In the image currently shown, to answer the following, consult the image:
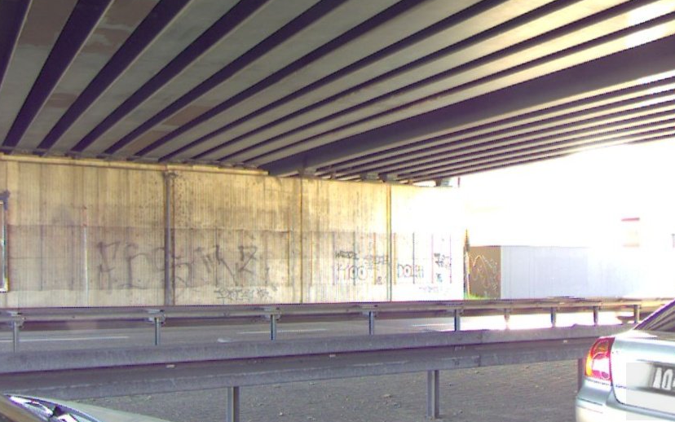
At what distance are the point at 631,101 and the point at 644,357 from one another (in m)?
17.1

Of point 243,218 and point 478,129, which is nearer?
point 478,129

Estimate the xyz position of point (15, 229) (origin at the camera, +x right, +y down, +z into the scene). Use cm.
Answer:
(-1006, 52, 2421)

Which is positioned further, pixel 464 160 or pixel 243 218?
pixel 464 160

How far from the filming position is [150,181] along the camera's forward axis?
27.0 meters

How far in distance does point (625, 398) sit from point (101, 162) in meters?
23.2

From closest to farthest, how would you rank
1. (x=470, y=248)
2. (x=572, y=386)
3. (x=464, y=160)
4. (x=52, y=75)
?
(x=572, y=386) → (x=52, y=75) → (x=464, y=160) → (x=470, y=248)

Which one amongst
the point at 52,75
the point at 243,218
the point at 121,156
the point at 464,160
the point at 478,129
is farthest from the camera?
the point at 464,160

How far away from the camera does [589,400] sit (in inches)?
197

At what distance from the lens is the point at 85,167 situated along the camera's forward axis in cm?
2561

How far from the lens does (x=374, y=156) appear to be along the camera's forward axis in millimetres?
30316

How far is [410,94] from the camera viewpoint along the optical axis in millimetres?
19973

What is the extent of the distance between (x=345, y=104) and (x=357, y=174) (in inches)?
457

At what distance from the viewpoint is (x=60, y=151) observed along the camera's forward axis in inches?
1000

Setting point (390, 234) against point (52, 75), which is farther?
point (390, 234)

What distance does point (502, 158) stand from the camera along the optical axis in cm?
3178

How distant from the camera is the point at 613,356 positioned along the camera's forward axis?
4.96m

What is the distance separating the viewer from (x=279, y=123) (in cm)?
2240

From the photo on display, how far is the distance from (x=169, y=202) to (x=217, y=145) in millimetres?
2727

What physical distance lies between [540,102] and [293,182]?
11608 mm

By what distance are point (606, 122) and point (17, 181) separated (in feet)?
57.4

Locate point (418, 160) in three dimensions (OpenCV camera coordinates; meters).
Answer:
(3.01, -1.84, 31.31)

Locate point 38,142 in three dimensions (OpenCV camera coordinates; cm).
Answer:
(-964, -213, 2522)
